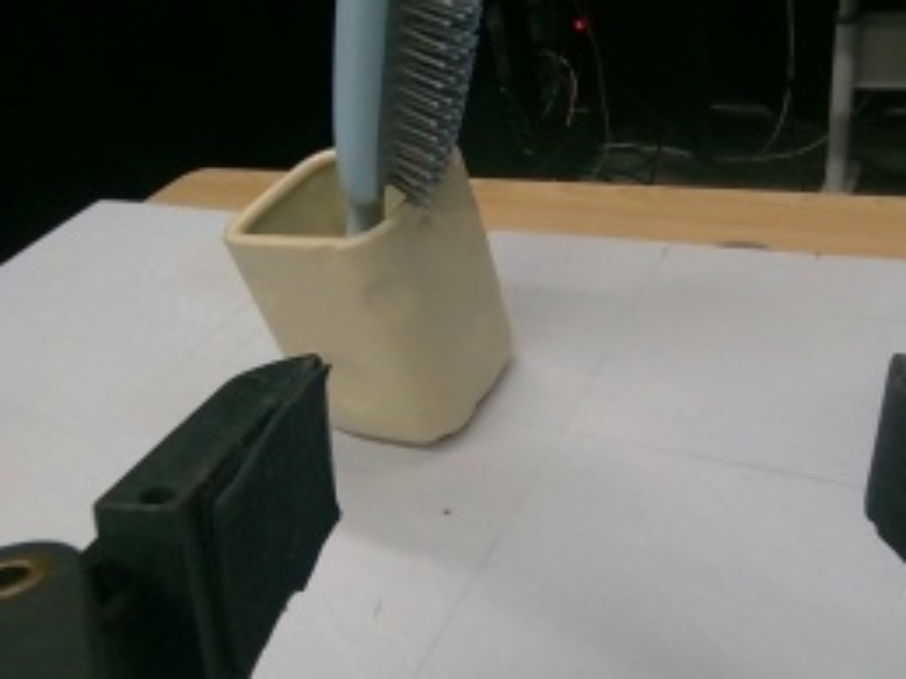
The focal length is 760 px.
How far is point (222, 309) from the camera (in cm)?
47.0
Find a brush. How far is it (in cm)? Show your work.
Location: (404, 1)
Edges: (334, 98), (463, 98)
Apparent span = 463 − 334 = 129 px
Actual span ≈ 4.3 cm
Depth = focal length × actual span ÷ apparent span = 760 × 4.3 ÷ 129 = 25.3 cm
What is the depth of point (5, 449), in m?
0.402
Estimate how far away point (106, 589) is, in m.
0.067
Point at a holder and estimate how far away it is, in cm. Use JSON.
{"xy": [379, 299], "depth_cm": 28.2}
